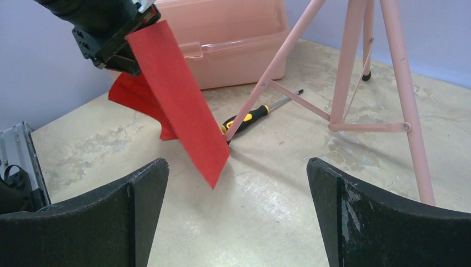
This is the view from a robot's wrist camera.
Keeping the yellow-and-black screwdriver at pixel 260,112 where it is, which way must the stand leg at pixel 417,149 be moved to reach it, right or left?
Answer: Left
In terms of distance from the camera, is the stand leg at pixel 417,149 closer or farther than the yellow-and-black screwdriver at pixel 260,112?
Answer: Closer
